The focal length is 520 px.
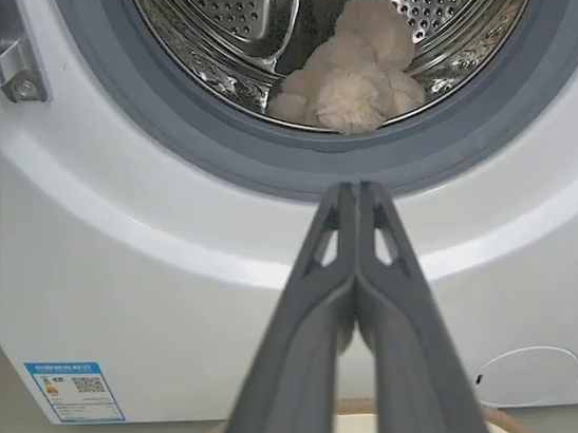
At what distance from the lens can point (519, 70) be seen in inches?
13.44

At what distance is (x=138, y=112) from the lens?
0.362 meters

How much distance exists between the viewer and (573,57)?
31.2 centimetres

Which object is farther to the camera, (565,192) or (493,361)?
(493,361)

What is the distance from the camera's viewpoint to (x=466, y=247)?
0.419 m

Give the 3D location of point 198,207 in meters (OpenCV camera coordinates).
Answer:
(-0.070, -0.007, 0.419)

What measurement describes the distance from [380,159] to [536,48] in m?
0.141

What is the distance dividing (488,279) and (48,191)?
1.129 feet

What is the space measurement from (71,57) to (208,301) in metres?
0.218

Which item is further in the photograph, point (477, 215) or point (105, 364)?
point (105, 364)

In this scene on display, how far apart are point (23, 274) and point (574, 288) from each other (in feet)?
1.496

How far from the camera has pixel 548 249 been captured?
398 mm

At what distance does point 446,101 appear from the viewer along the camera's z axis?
415mm

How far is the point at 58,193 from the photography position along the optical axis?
395mm

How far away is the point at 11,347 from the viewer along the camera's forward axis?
0.515 metres

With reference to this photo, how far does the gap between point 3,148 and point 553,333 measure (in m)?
0.477

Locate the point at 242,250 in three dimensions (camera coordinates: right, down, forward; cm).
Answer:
(-3.8, 2.8, 44.3)

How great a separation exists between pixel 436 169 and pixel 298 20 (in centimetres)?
40.5

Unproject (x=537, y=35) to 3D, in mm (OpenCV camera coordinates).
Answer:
(168, -123, 325)

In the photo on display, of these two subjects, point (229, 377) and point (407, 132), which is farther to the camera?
point (229, 377)

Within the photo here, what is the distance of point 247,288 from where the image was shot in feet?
1.451
